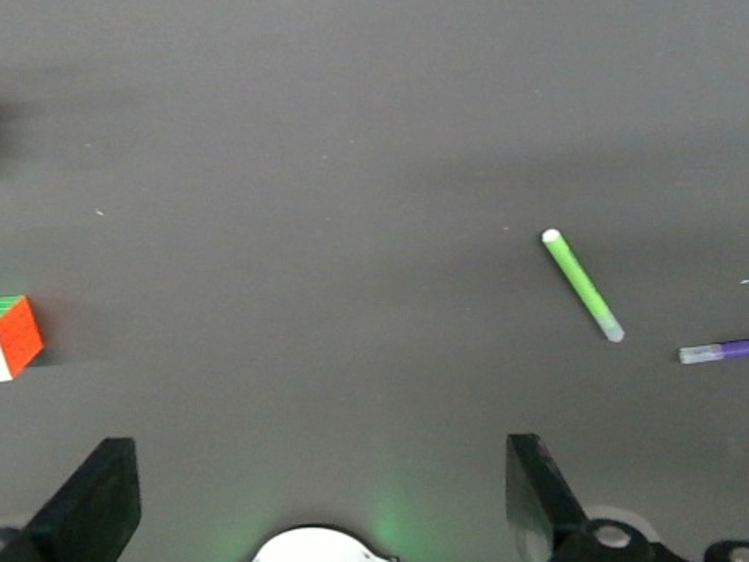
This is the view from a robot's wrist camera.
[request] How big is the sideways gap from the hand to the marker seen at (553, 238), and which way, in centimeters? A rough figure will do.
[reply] Close to 18 cm to the right.
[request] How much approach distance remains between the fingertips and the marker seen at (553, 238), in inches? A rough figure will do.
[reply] Approx. 16 in.
